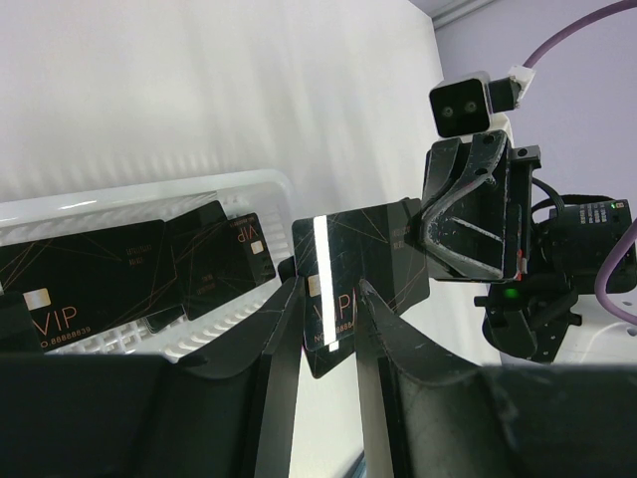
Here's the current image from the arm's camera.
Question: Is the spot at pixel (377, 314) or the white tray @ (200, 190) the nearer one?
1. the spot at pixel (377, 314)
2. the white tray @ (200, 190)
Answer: 1

